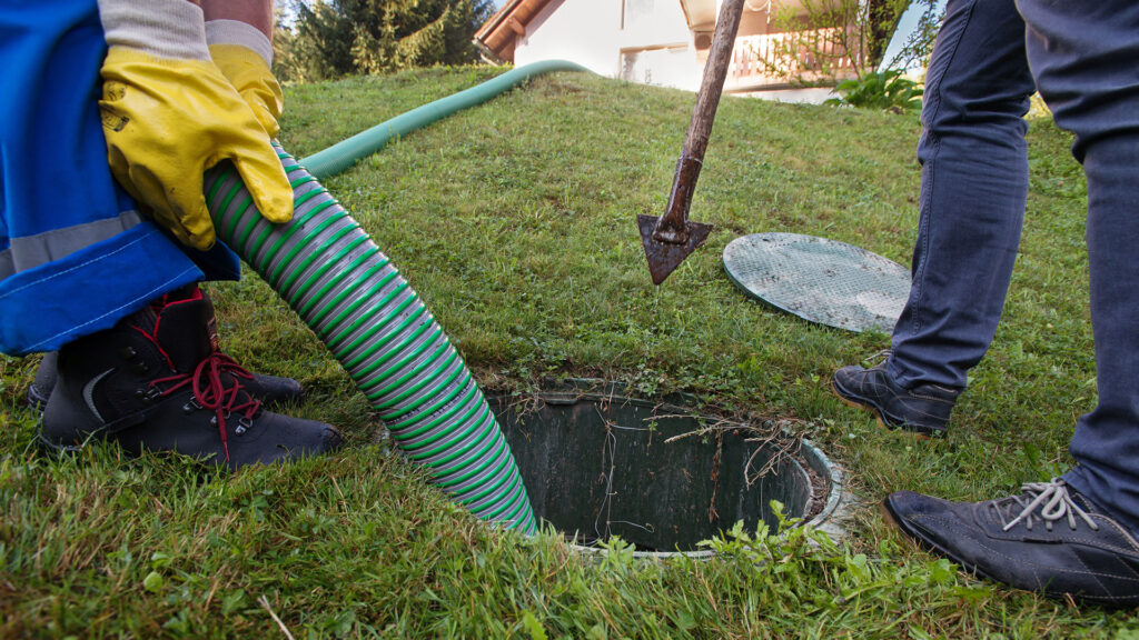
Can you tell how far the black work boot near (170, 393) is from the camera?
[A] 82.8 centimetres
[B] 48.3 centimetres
[A] 82.8 centimetres

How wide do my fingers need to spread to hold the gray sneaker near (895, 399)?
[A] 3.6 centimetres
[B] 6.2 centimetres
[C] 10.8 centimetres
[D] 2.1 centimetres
[C] 10.8 centimetres

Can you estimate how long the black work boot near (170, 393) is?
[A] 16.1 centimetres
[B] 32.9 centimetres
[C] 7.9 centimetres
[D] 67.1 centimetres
[B] 32.9 centimetres

